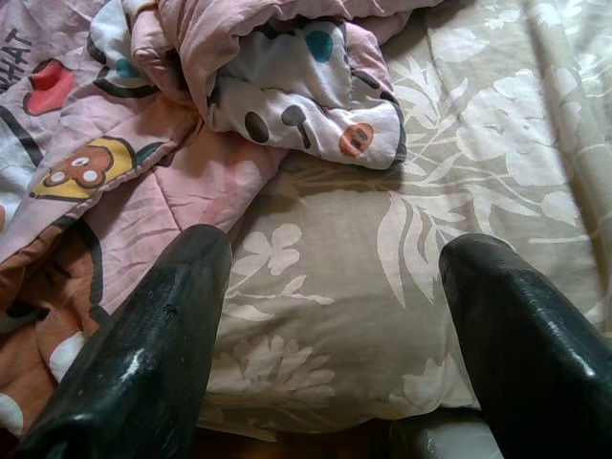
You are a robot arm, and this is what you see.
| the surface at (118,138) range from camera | 0.305 metres. |
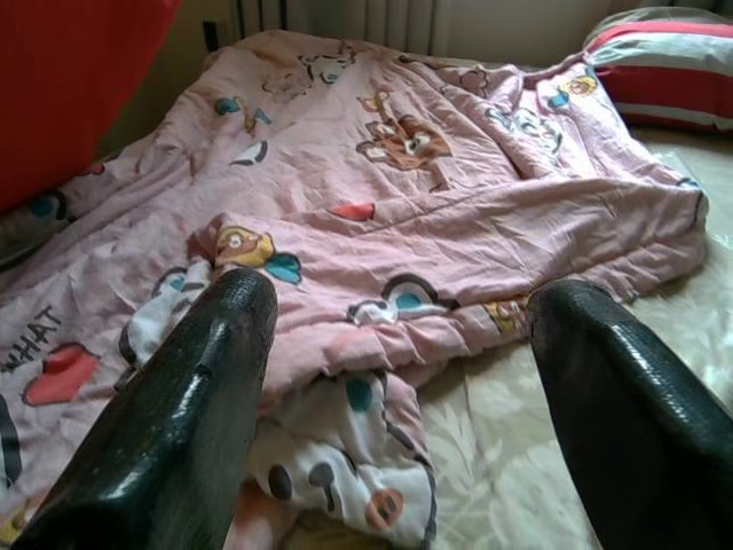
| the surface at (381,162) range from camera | 0.785 metres. |
